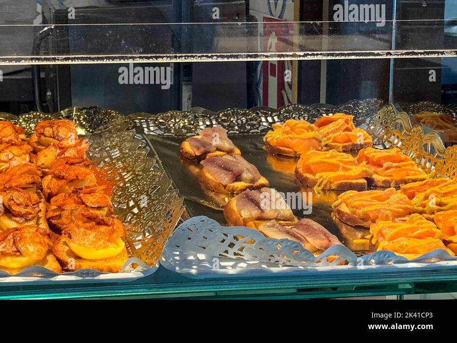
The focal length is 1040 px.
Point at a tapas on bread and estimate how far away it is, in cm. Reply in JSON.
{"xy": [301, 234], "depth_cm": 108.2}
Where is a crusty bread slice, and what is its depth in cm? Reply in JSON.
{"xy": [83, 263], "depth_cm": 103.9}
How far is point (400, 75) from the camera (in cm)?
131.2
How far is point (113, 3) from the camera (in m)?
1.088
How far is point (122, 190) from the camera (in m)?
1.265
